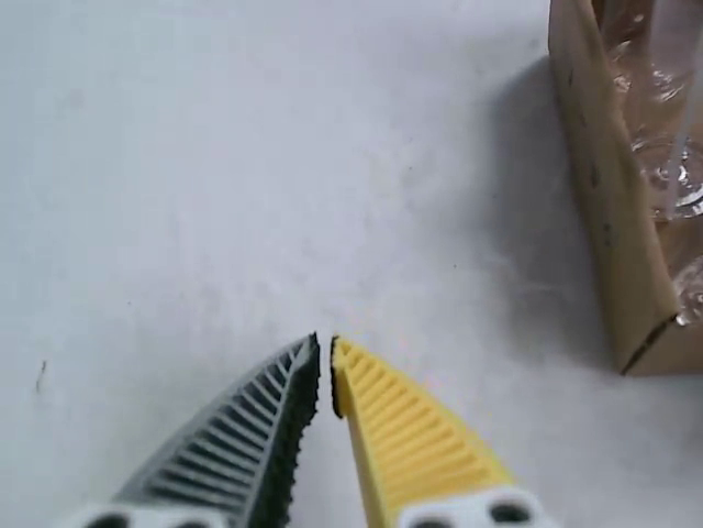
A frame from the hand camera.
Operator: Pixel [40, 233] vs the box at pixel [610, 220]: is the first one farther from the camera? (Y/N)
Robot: Y
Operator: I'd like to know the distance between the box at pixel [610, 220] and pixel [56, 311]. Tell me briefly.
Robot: The vector from the box at pixel [610, 220] to pixel [56, 311] has a length of 23.0 cm.
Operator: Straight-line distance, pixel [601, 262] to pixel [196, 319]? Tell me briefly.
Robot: The vector from pixel [601, 262] to pixel [196, 319] has a length of 15.7 cm.
